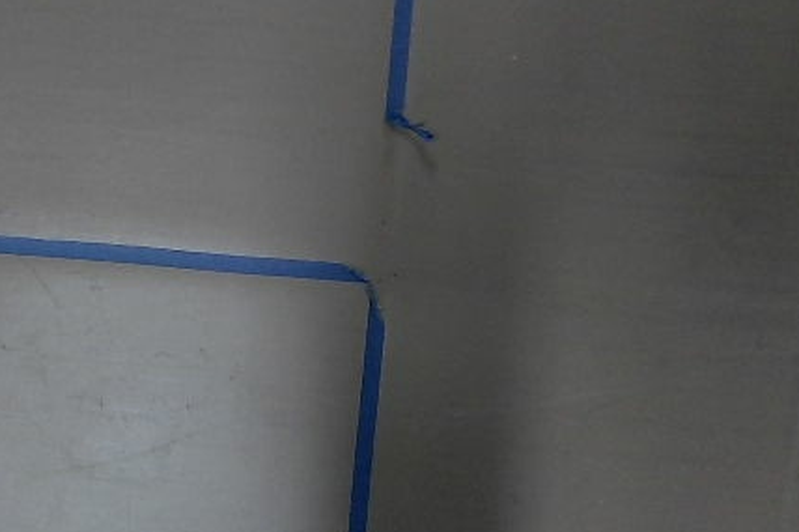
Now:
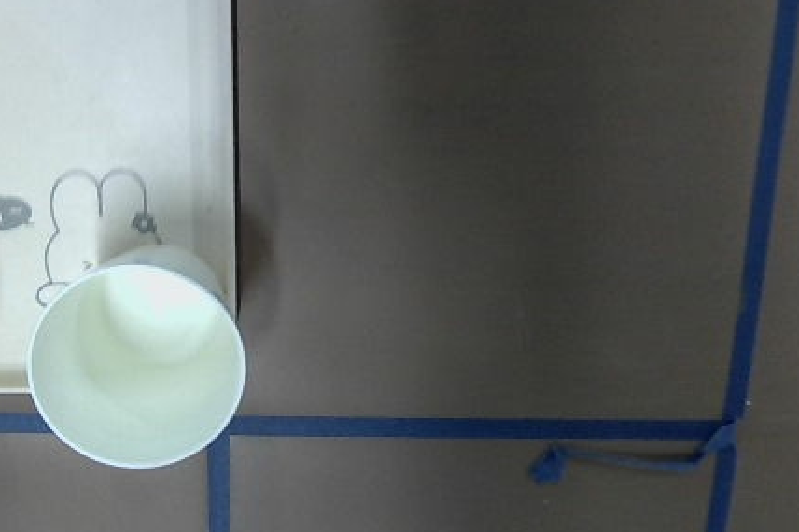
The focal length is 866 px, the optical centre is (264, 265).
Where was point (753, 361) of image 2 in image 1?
out of view
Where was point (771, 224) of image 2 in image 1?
[367, 520]
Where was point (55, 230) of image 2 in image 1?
out of view
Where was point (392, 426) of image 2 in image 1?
out of view
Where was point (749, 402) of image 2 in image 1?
out of view
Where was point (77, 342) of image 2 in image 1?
out of view
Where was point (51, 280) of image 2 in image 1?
out of view
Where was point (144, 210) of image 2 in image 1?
out of view
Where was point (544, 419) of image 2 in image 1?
out of view
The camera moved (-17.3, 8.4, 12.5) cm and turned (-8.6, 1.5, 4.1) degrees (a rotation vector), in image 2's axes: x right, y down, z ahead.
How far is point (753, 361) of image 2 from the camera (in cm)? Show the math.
Match in image 1: out of view, so can't triangulate
Estimated depth ≈ 40.1 cm
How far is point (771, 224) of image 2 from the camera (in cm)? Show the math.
Match in image 1: (367, 520)
Lens distortion: small
With the camera's turn undone = (367, 520) rotated by (8.6, -1.5, -4.1) degrees = (354, 376)
Disparity in x = 354 - 771 = -417 px
Pixels from centre = 354 - 264 = 90 px
Depth = (focal length · move right - pixels from centre · move ahead) / disparity = (866 · (-17.3) - 90 · 12.5) / (-417) = (-14981.8 - 1125) / (-417) = -16106.8 / (-417) = 38.6 cm
